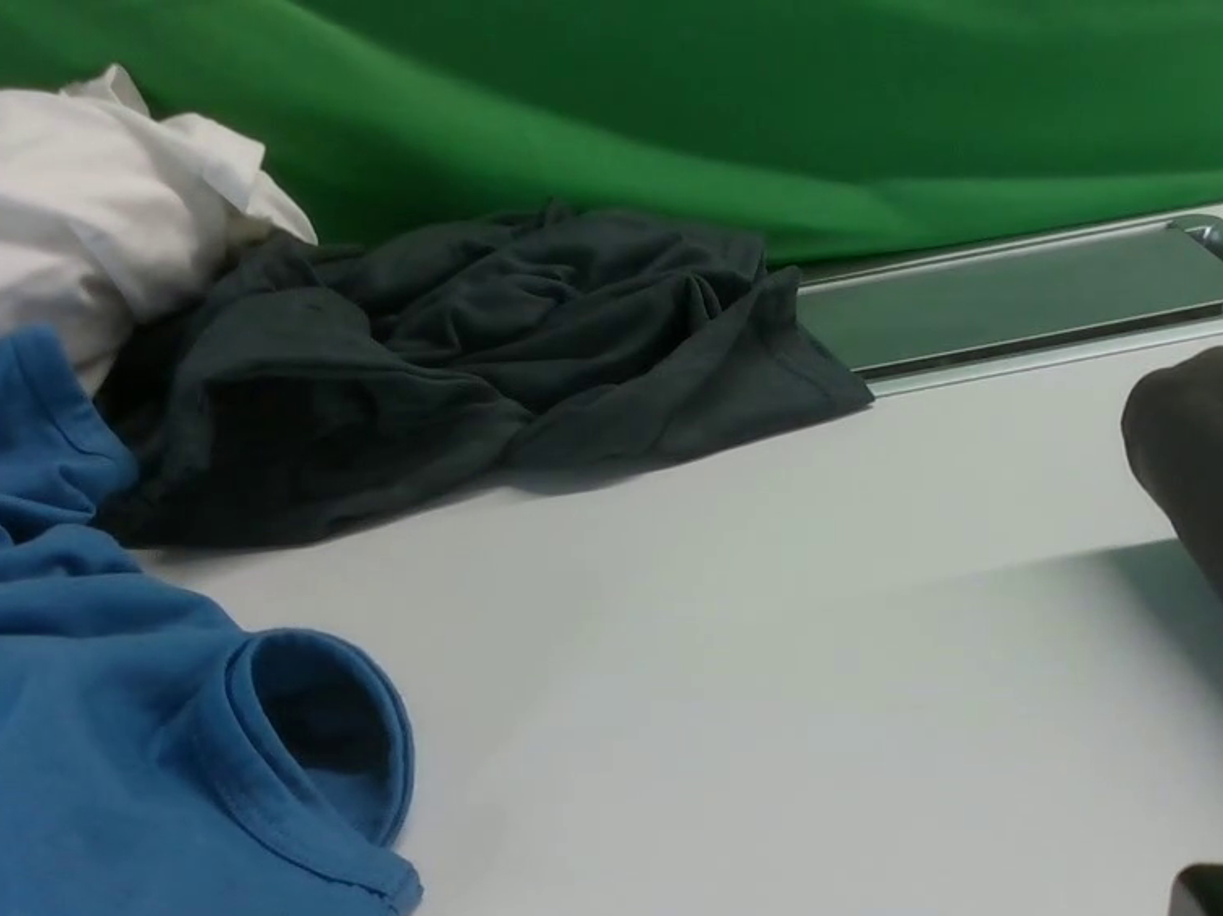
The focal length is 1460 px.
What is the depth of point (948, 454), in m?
0.496
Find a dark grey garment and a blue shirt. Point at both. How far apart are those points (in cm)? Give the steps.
Dark grey garment: at (471, 372), depth ~ 51.0 cm
Blue shirt: at (18, 746), depth ~ 34.6 cm
Difference in the image plane ~ 13.7 cm
Depth difference = 51.0 - 34.6 = 16.4 cm
Straight-line distance = sqrt(difference in the image plane**2 + depth difference**2) = sqrt(13.7**2 + 16.4**2) = 21.4 cm
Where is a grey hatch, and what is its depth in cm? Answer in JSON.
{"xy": [1038, 300], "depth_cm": 59.0}
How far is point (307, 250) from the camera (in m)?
0.542
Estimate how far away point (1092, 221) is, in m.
0.649
